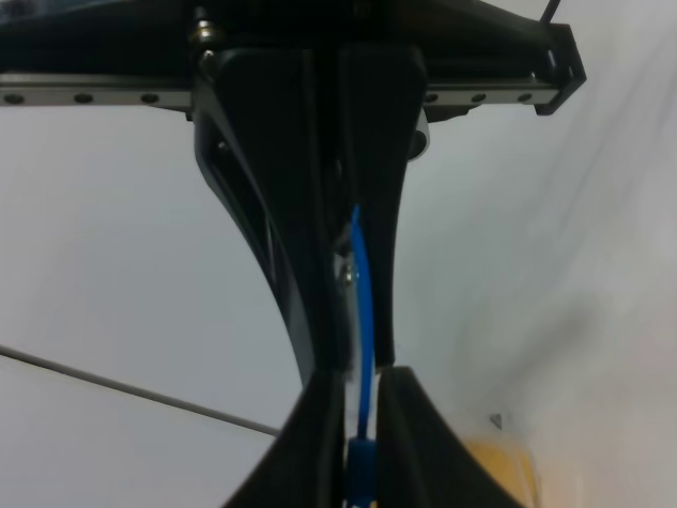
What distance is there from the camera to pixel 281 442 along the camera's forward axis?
9.4 centimetres

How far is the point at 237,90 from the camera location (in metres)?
0.142

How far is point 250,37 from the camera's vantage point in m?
0.151

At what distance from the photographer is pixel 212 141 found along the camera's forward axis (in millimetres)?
168

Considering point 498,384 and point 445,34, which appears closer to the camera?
point 445,34

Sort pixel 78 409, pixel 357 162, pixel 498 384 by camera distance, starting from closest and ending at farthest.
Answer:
pixel 357 162 < pixel 498 384 < pixel 78 409

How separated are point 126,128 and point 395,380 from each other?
1.412 feet

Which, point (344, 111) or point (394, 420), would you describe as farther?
point (344, 111)

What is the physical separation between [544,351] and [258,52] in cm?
22.9

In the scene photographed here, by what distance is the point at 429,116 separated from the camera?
20.3cm

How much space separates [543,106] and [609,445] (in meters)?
0.144

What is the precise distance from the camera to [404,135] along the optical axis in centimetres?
15.0

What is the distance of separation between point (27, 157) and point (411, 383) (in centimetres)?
43.2

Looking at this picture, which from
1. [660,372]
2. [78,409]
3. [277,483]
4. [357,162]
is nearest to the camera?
[277,483]

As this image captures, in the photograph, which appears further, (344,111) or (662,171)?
(662,171)

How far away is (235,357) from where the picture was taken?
47.7cm

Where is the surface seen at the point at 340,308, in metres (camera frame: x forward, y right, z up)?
(0.140, 0.000, -0.012)

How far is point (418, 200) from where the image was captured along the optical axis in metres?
0.470

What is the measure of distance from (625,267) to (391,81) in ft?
0.617

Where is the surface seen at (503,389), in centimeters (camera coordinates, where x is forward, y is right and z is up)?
(33.4, 8.5, -7.0)

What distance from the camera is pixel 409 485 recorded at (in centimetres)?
8.4

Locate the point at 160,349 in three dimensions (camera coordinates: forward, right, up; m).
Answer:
(0.460, -0.125, -0.067)

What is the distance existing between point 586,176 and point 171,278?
292 millimetres
